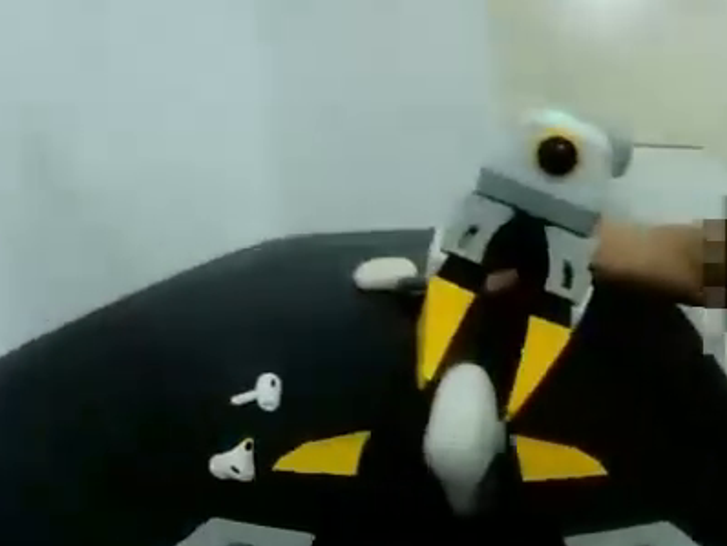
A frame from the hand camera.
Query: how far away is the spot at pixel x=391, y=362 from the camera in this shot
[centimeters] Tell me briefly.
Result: Seen from the camera, the spot at pixel x=391, y=362 lies at a depth of 24.5 cm.
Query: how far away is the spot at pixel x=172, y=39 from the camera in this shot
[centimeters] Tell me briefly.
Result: Seen from the camera, the spot at pixel x=172, y=39 lies at a depth of 55.8 cm.
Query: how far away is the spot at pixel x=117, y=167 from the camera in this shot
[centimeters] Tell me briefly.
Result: Seen from the camera, the spot at pixel x=117, y=167 lies at a depth of 51.5 cm.
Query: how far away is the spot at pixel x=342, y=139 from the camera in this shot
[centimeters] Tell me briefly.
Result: Seen from the camera, the spot at pixel x=342, y=139 lies at a depth of 79.6 cm.
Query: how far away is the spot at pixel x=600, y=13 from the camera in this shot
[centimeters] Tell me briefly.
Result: Seen from the camera, the spot at pixel x=600, y=13 lies at a depth of 50.8 cm.
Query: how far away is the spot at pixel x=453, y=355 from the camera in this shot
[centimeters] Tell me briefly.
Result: Seen from the camera, the spot at pixel x=453, y=355 lies at a depth of 14.3 cm.
